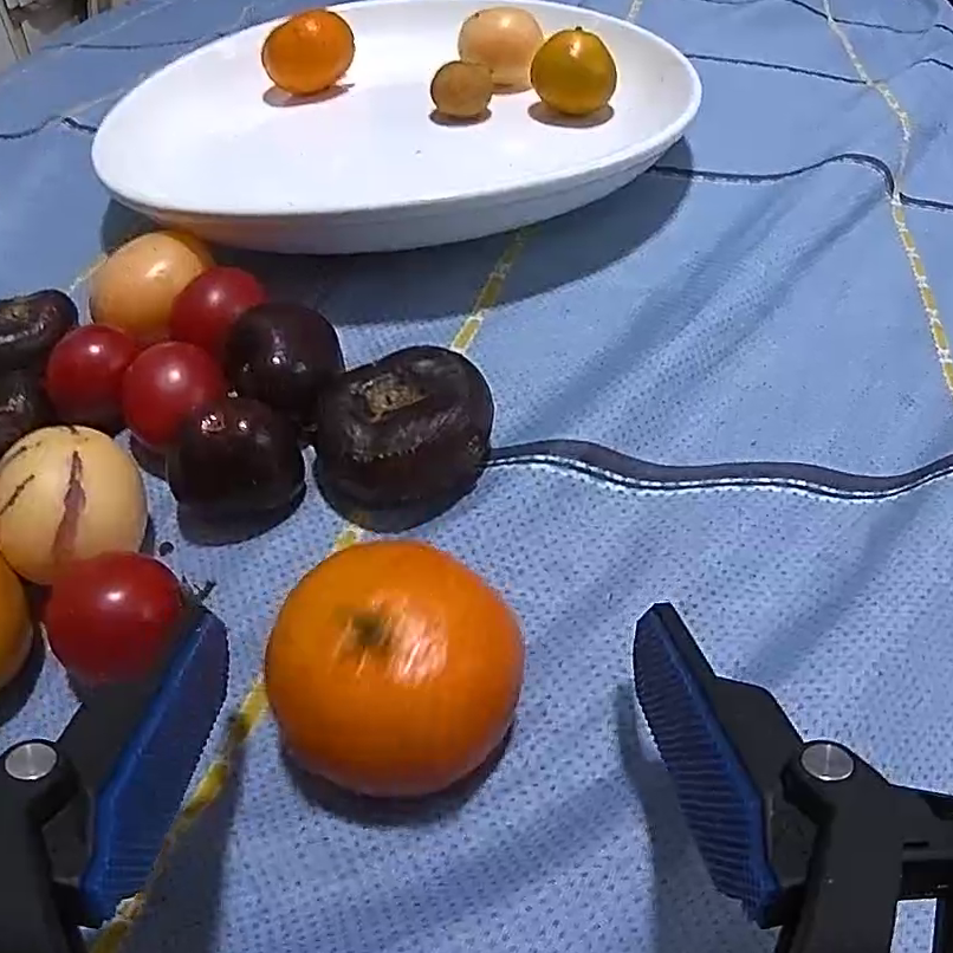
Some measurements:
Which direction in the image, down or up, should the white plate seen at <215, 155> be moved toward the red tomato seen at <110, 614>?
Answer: Down
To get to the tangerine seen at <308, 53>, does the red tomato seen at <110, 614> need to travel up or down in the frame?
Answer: Up
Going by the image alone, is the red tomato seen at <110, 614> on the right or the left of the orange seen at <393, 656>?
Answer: Left
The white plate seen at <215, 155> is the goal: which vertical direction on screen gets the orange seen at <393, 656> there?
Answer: Up
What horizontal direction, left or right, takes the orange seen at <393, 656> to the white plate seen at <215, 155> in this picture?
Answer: Left
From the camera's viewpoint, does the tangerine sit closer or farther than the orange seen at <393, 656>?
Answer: Farther
